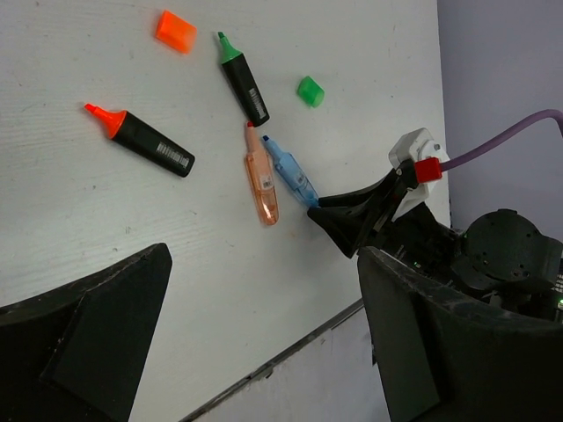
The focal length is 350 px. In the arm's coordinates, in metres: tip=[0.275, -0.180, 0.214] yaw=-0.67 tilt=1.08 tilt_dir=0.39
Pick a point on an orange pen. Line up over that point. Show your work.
Orange pen: at (257, 160)
Going straight down, the gripper lands at: (115, 231)
Error right in the image ≈ 0.144 m
Error up in the image ≈ 0.073 m
Image right, in the arm's axes = (cos(yaw), sin(yaw)) = (cos(-0.67), sin(-0.67)) = (0.784, -0.621)
Image up, in the arm's axes = (-sin(yaw), cos(yaw)) = (0.621, 0.784)
Move = error right × image right + error up × image up = 0.144 × (0.784, -0.621) + 0.073 × (0.621, 0.784) = (0.158, -0.032) m
New position = tip + move = (0.275, -0.180) + (0.158, -0.032) = (0.433, -0.212) m
Distance to move = √(0.158² + (-0.032)²) = 0.161 m
Lined up before moving (within 0.02 m)? 0.161 ≥ 0.02, so no
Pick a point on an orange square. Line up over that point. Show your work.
Orange square: at (179, 34)
Going straight down, the gripper lands at: (115, 231)
Error right in the image ≈ 0.048 m
Error up in the image ≈ 0.177 m
Image right, in the arm's axes = (cos(yaw), sin(yaw)) = (cos(-0.67), sin(-0.67)) = (0.784, -0.621)
Image up, in the arm's axes = (-sin(yaw), cos(yaw)) = (0.621, 0.784)
Move = error right × image right + error up × image up = 0.048 × (0.784, -0.621) + 0.177 × (0.621, 0.784) = (0.148, 0.109) m
New position = tip + move = (0.275, -0.180) + (0.148, 0.109) = (0.423, -0.071) m
Distance to move = √(0.148² + 0.109²) = 0.184 m
Lined up before moving (within 0.02 m)? 0.184 ≥ 0.02, so no
